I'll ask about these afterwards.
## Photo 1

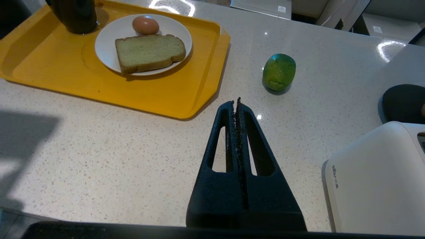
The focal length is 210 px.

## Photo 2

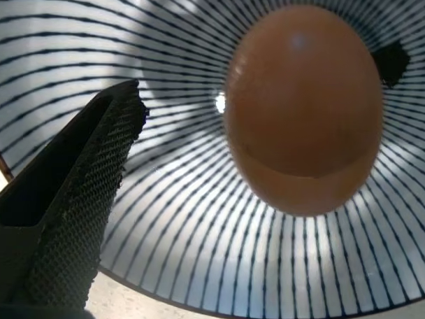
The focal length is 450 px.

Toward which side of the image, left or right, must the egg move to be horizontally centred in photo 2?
Left
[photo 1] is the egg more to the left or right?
Left
